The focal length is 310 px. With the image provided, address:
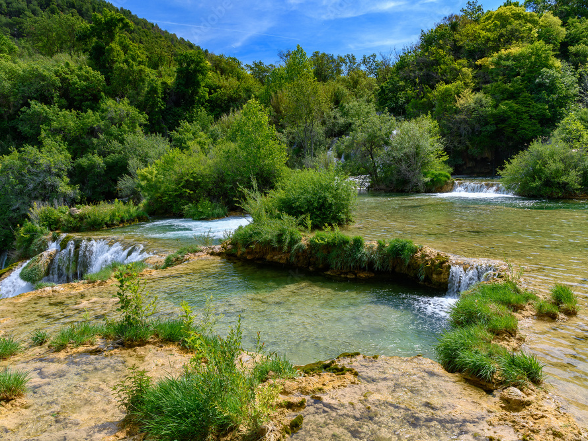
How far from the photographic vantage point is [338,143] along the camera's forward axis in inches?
1264

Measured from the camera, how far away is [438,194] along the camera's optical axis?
2310 cm

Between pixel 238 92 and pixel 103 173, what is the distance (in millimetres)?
25164

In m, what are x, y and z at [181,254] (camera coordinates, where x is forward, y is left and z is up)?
(10.59, 3.77, -1.15)

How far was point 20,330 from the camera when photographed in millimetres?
5695

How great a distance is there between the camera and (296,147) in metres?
36.5

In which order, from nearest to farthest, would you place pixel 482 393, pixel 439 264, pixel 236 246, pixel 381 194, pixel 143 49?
pixel 482 393 < pixel 439 264 < pixel 236 246 < pixel 381 194 < pixel 143 49

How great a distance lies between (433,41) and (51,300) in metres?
49.5

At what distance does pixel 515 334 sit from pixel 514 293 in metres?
1.33

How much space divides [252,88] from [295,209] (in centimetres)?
4067

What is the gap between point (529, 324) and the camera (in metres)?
4.76

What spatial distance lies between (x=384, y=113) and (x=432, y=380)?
1152 inches

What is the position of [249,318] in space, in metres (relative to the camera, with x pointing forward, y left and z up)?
(6.21, 0.88, -1.93)

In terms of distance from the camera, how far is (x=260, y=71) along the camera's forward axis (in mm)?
54489

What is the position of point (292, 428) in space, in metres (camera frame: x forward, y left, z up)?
(2.79, 0.02, -1.84)

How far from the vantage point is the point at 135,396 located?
301 centimetres

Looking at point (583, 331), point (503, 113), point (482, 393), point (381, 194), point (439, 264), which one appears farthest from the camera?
point (503, 113)

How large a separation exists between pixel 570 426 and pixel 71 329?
20.7 ft

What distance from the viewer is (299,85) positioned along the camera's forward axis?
1129 inches

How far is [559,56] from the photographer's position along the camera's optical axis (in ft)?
121

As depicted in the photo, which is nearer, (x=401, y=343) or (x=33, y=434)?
(x=33, y=434)

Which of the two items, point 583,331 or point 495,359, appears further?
point 583,331

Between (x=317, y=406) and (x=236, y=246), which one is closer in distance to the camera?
(x=317, y=406)
